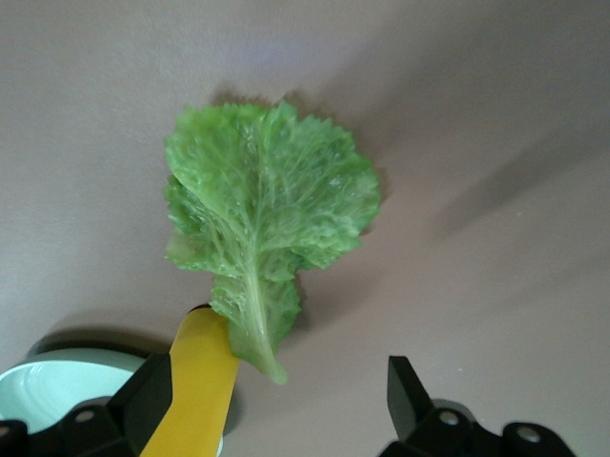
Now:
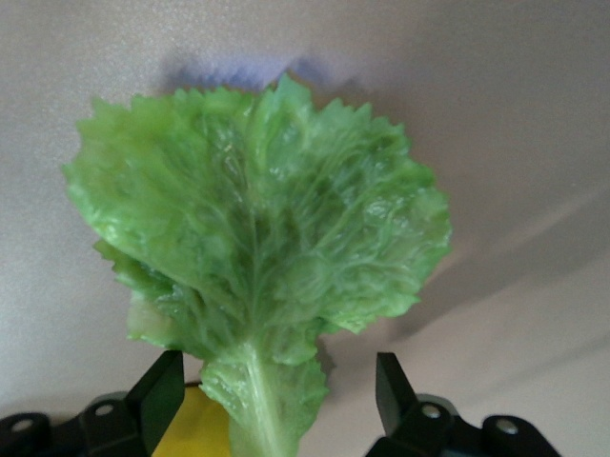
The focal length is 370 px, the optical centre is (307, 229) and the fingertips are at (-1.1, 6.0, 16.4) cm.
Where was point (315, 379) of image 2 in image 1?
[292, 299]
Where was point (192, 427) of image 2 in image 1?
[205, 328]
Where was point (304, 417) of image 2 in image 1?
[283, 325]
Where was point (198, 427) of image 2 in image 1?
[209, 330]
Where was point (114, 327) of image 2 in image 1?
[158, 256]
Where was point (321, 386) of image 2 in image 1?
[296, 304]
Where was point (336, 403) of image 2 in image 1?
[308, 330]
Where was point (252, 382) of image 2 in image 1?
[250, 289]
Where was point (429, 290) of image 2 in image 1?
[369, 251]
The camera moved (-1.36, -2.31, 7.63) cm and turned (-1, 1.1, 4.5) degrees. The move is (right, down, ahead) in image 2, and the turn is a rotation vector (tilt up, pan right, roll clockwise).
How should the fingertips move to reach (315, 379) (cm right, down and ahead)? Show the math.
In image 1: (292, 299)
Lens distortion: small
With the camera's turn undone = (292, 299) rotated by (1, -1.1, -4.5) degrees = (290, 294)
Shift in y = 294 - 379 = -85 px
Pixels from centre = 294 - 229 = 65 px
Depth = (focal length · move down - pixels from centre · move ahead) / shift = (370 · (-2.31) - 65 · 7.63) / (-85) = (-854.7 - 495.95) / (-85) = -1350.65 / (-85) = 15.9 cm
Right of the camera = (x - centre x) · depth / focal length = (315 - 307) · 15.9 / 370 = 0.3 cm
Down from the camera = (y - centre y) · depth / focal length = (379 - 229) · 15.9 / 370 = 6.4 cm
From the fingertips = (right, down, depth) - fingertips = (0.3, 6.4, 15.9) - (-1.1, 6.0, 16.4) = (1.4, 0.4, -0.5) cm
Between the fingers? yes
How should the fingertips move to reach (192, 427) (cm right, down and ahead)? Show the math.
In image 1: (205, 328)
Lens distortion: small
With the camera's turn undone = (205, 328) rotated by (1, -1.1, -4.5) degrees = (206, 330)
Shift in y = 330 - 427 = -97 px
Pixels from centre = 330 - 229 = 101 px
Depth = (focal length · move down - pixels from centre · move ahead) / shift = (370 · (-2.31) - 101 · 7.63) / (-97) = (-854.7 - 770.63) / (-97) = -1625.33 / (-97) = 16.8 cm
Right of the camera = (x - centre x) · depth / focal length = (192 - 307) · 16.8 / 370 = -5.2 cm
Down from the camera = (y - centre y) · depth / focal length = (427 - 229) · 16.8 / 370 = 9.0 cm
From the fingertips = (right, down, depth) - fingertips = (-5.2, 9.0, 16.8) - (-1.1, 6.0, 16.4) = (-4.1, 3.0, 0.4) cm
Between the fingers? no
